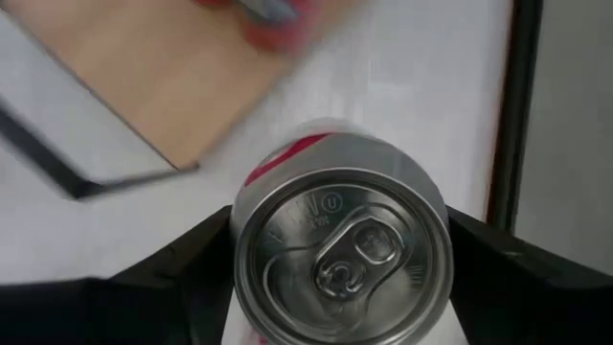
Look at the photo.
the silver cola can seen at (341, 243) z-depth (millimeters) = 81
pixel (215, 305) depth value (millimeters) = 81
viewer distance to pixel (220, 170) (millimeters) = 311
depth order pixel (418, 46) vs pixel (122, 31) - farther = pixel (418, 46)
